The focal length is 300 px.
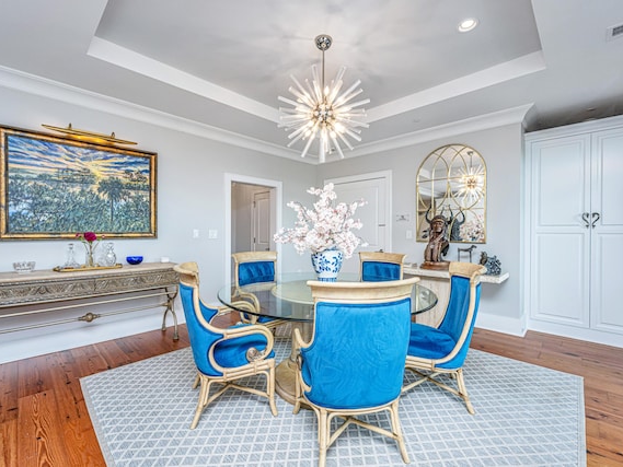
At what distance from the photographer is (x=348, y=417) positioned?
1768 millimetres

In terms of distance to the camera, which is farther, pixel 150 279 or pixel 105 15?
pixel 150 279

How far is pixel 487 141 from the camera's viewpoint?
3702 mm

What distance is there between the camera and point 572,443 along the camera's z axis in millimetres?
1708

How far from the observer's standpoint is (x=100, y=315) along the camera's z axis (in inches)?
120

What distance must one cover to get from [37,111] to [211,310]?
260cm

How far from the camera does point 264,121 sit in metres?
3.81

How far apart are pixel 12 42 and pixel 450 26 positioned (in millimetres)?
3318

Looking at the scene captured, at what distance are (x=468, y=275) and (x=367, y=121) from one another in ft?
8.25

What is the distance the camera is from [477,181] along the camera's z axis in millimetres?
3779

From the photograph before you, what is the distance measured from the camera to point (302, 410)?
1986 mm

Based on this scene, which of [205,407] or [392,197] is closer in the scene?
[205,407]

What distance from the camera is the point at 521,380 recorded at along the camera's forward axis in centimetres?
243

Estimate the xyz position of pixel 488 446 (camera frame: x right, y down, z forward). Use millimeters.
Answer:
(987, 1190, 1673)

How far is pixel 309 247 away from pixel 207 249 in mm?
2244

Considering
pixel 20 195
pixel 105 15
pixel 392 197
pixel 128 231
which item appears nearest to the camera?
pixel 105 15

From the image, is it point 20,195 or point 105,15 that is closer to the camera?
point 105,15

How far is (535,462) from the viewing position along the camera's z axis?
157cm

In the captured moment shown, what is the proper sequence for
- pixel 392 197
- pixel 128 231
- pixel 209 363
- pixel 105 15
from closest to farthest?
pixel 209 363 → pixel 105 15 → pixel 128 231 → pixel 392 197

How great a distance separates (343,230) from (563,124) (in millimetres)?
3700

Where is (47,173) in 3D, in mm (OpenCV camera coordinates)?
(-2529, -575, 2832)

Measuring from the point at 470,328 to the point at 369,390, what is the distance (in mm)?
868

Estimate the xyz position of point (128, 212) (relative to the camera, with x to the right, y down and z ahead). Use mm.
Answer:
(-2067, -234, 3348)
